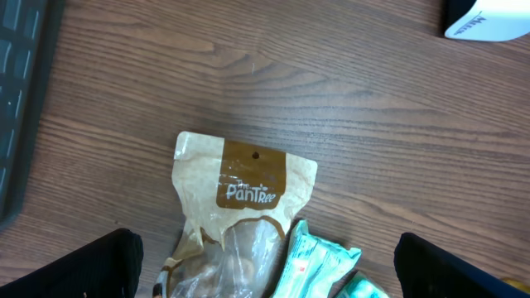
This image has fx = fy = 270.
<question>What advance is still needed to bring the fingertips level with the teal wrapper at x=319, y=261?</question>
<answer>around 5 inches</answer>
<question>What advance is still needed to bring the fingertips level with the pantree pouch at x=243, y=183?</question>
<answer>around 6 inches</answer>
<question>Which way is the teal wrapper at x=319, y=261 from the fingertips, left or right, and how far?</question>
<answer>2 inches to the right</answer>
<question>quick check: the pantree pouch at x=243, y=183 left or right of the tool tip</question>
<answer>left</answer>
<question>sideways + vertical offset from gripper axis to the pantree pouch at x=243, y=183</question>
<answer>1 inch to the left, 3 inches down</answer>
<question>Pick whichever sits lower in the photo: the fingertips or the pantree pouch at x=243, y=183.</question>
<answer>the fingertips</answer>
